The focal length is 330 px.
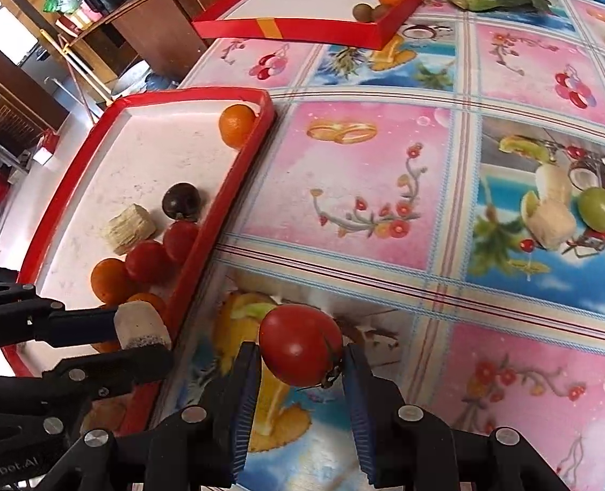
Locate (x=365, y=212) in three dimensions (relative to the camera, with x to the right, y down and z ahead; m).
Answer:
(0.039, -0.020, 0.199)

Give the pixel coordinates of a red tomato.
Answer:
(300, 344)

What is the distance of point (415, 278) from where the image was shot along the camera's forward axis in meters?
0.17

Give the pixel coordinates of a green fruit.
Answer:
(598, 205)

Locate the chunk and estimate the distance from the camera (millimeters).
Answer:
[140, 324], 133 millimeters

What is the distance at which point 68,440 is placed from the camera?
0.07 meters

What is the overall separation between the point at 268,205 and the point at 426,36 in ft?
0.75

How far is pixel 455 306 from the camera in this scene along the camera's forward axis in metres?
0.16

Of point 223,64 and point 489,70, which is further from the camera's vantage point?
point 223,64

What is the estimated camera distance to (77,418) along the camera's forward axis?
81 mm

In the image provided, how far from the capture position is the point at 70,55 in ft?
4.32

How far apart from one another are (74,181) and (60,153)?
285.5 centimetres

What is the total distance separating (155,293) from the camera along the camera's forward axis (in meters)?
0.22

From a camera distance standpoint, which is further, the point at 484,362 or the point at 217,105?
the point at 217,105

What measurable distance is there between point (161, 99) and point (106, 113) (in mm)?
76

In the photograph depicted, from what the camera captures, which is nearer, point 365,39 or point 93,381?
point 93,381

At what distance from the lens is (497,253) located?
0.530 ft

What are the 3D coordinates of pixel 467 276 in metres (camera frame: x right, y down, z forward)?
(0.089, 0.016, 0.163)

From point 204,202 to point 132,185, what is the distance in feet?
0.30

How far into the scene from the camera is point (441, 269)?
0.555 feet
